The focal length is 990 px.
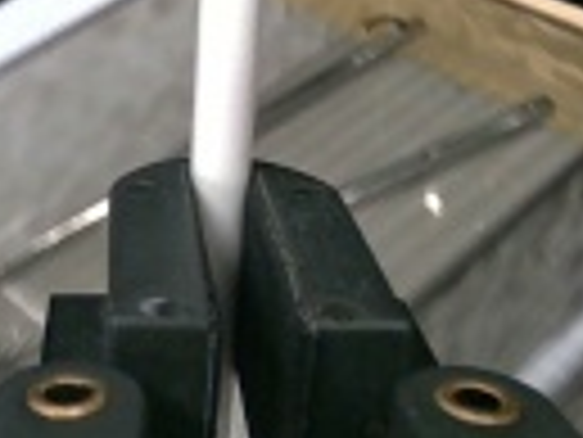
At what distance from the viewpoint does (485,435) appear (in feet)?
0.226

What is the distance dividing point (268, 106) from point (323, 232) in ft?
1.006

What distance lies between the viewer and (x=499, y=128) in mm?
375

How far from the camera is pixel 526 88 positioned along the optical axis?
0.386m

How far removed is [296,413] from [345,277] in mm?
12

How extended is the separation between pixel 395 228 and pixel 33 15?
8.32 inches

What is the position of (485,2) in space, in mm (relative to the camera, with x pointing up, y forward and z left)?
(84, 391, -72)

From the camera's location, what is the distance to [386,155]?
1.209 ft

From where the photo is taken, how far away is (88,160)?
34.5 cm

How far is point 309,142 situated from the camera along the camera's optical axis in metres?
0.377

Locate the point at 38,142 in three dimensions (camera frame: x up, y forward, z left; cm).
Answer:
(2.6, 32.4, 8.6)

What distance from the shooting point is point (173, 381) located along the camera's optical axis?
0.075 meters

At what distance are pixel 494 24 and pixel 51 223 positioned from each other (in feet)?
0.608

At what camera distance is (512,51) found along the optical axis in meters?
0.390

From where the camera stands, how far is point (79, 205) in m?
0.352

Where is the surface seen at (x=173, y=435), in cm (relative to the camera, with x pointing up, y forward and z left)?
(-1.7, 7.6, 0.9)
